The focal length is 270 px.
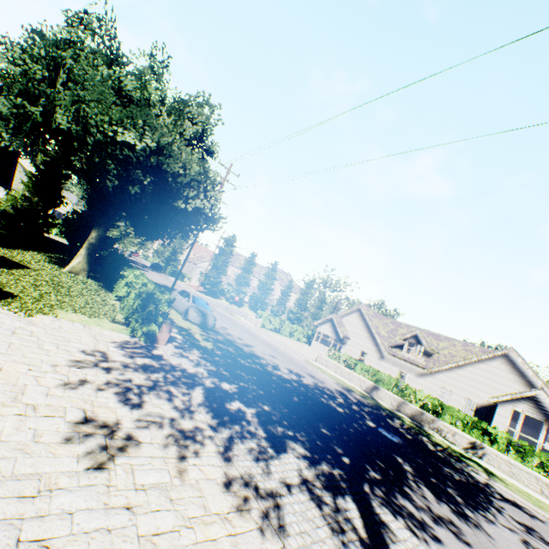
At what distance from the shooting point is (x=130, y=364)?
7.51 meters

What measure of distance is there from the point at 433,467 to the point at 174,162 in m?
17.6

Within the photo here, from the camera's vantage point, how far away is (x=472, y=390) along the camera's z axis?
77.5 ft

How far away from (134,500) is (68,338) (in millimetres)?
5526

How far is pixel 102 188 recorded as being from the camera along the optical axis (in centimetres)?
1419

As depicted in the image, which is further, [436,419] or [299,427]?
[436,419]

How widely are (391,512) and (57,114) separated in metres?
18.8

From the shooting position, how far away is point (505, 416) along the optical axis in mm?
20656

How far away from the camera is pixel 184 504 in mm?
3791

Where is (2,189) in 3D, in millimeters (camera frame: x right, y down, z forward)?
(-38075, -11932, 38375)

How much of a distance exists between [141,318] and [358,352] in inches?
1126

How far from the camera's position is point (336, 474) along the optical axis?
20.7 feet

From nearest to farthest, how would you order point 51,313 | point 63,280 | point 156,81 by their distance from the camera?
point 51,313, point 63,280, point 156,81

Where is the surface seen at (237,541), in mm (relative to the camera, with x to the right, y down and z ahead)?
(-487, 3491, 3586)

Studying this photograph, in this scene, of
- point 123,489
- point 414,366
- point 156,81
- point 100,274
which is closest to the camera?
point 123,489

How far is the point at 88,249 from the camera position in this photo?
54.2 ft

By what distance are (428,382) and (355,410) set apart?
17.3 m

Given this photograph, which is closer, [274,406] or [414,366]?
[274,406]

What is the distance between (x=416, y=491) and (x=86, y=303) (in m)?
13.0

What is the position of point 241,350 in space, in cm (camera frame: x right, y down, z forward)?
(-188, 431, 1560)

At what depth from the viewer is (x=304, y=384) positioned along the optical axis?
1401 centimetres

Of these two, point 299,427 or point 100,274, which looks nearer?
point 299,427

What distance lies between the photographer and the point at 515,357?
22.1m
